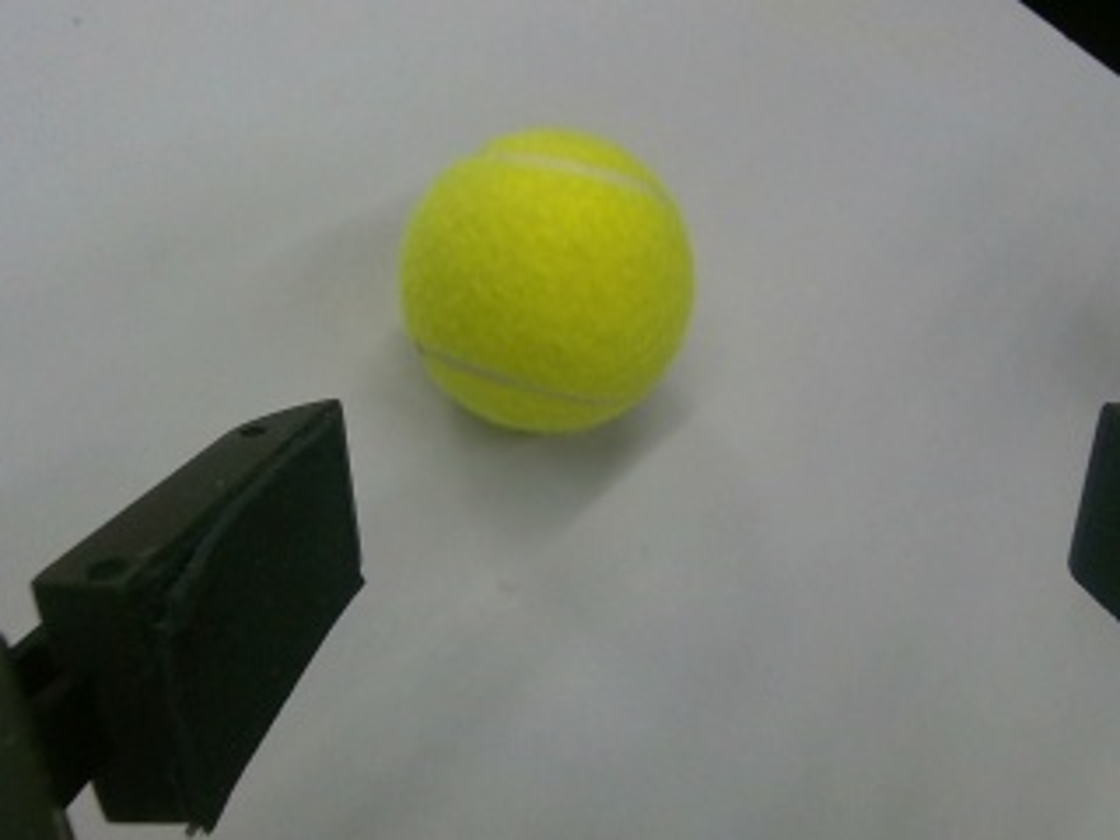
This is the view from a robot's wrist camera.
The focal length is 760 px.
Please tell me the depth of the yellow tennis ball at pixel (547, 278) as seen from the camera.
Roughly 14.3 cm

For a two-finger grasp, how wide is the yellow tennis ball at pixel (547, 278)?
Roughly 6.1 cm

